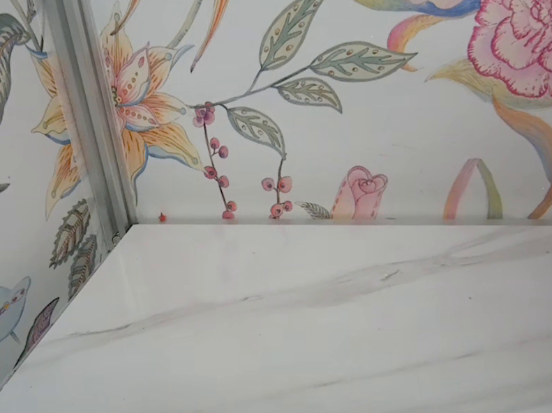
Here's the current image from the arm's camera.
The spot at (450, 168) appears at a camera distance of 50 cm.
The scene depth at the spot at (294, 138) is 51 cm.
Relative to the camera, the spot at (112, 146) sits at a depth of 52 cm.
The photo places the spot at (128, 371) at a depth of 31 cm.
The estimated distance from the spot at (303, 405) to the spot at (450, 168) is 30 cm.
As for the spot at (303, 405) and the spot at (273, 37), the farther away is the spot at (273, 37).
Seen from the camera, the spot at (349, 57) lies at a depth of 47 cm.
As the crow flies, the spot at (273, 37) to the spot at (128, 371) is 32 cm.
